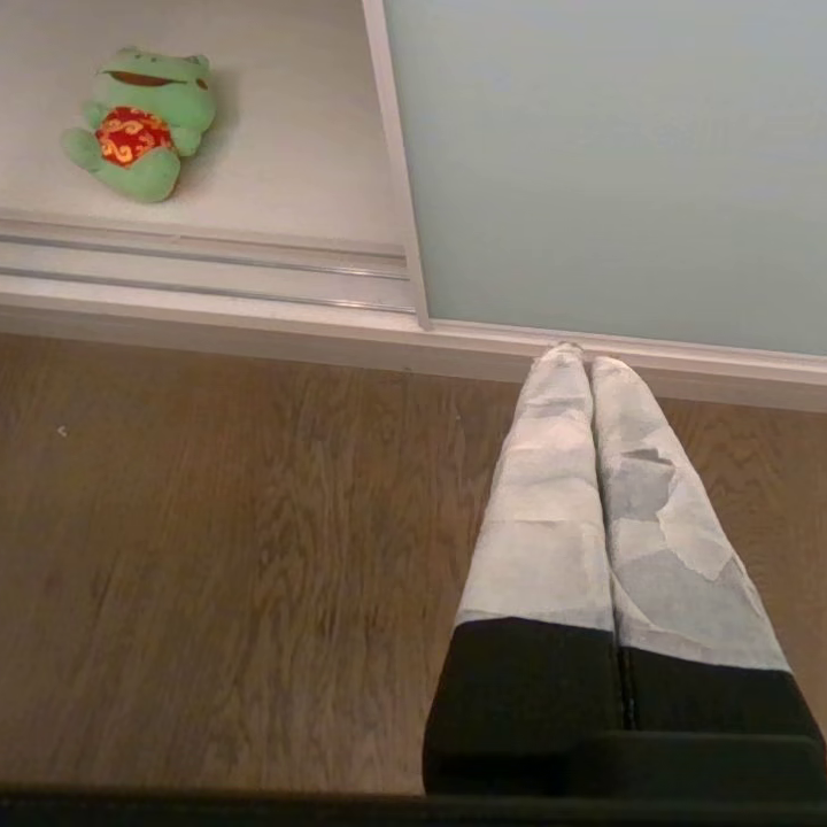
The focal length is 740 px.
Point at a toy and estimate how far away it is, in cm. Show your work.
Location: (151, 107)
Edges: (106, 184), (177, 58)
Size in pixels = √((177 - 106)² + (184 - 58)²) = 145 px
True size ≈ 15.2 cm
Depth = focal length × true size / size in pixels = 740 × 15.2 / 145 = 77.6 cm
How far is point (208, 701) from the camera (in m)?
0.630
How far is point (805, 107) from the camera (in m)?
0.459
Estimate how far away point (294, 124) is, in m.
0.813
